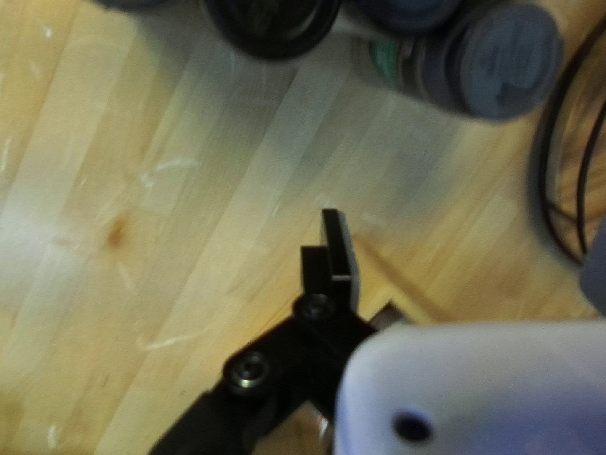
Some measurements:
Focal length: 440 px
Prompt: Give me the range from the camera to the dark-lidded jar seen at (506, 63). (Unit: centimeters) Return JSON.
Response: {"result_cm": 16.0}

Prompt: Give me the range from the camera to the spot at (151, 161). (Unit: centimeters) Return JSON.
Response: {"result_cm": 25.4}

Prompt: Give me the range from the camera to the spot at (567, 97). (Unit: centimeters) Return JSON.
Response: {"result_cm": 28.1}

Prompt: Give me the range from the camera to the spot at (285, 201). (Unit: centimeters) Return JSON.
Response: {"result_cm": 28.5}

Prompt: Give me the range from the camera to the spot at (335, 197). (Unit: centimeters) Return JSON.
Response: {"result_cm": 29.3}

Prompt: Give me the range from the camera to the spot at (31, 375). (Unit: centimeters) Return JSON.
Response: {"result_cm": 29.3}

